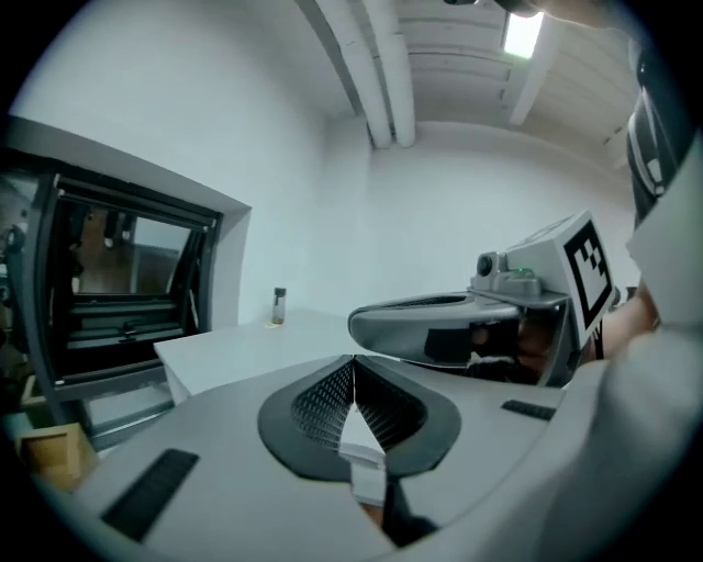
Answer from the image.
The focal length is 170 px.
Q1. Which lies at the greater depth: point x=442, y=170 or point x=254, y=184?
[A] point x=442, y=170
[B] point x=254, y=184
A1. A

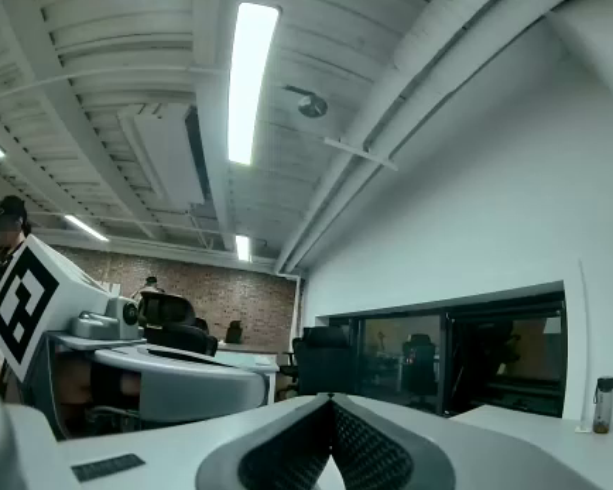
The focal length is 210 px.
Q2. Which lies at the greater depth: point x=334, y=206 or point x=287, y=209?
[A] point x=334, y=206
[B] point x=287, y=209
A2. B

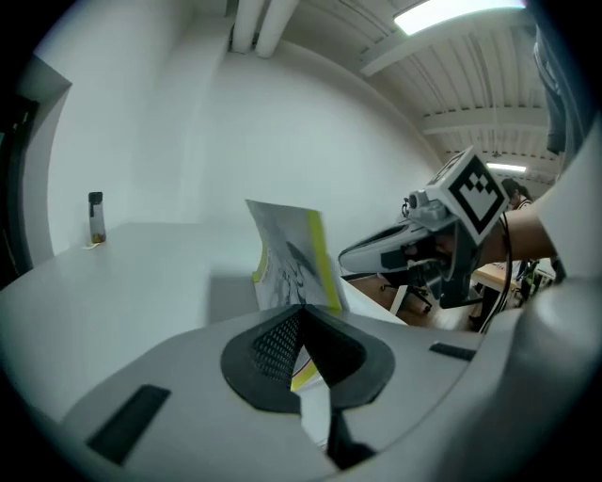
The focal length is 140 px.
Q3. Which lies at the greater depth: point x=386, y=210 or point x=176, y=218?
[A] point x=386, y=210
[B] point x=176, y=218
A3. A

